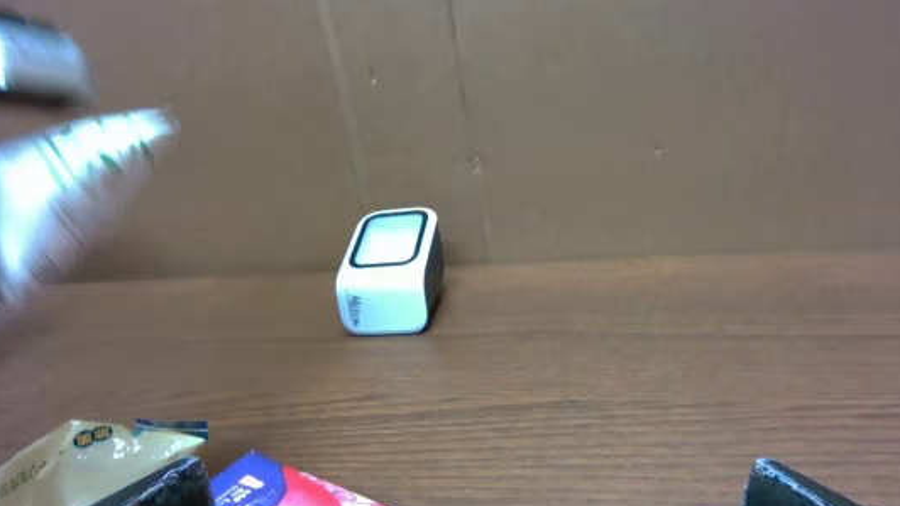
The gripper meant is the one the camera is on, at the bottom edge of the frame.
To bring the tool in line with the packet at x=90, y=457, nudge it left.
In the pointing direction, the distance still to close between the jaws and the packet at x=90, y=457 is 195 mm.
